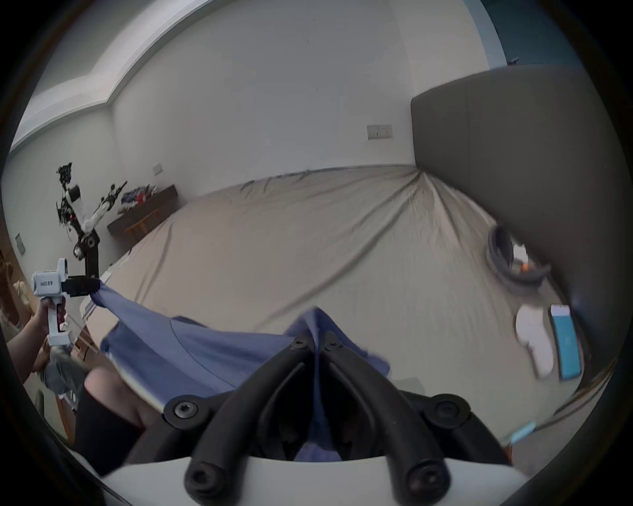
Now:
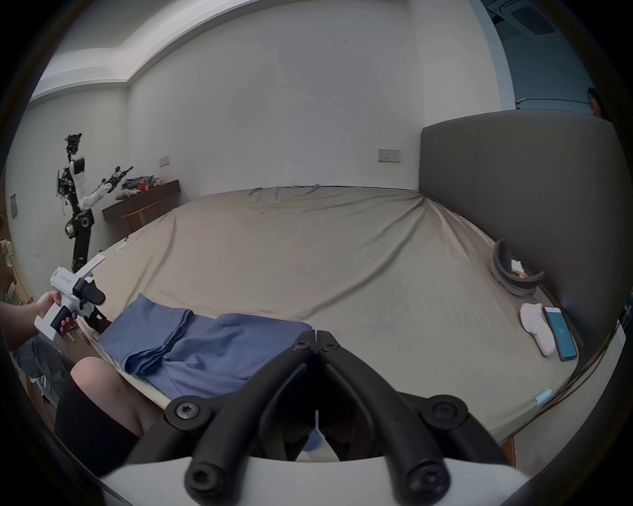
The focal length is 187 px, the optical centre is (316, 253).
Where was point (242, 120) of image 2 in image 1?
[224, 117]
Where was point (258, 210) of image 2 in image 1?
[245, 208]
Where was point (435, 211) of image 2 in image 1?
[429, 188]
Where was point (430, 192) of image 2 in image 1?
[427, 165]
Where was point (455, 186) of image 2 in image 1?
[450, 159]
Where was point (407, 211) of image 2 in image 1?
[396, 191]
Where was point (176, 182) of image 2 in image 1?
[172, 187]
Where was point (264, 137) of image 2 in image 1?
[249, 130]
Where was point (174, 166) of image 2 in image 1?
[168, 172]
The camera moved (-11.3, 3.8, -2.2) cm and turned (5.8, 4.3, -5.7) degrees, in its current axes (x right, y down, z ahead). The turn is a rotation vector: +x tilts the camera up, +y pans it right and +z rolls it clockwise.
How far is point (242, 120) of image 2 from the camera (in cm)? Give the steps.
Same point in image 1: (224, 117)
Lens distortion: too large to triangulate
Estimated depth ~ 118.9 cm
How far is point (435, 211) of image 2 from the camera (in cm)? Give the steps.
Same point in image 1: (429, 188)
Lens distortion: too large to triangulate
Estimated depth ~ 79.0 cm
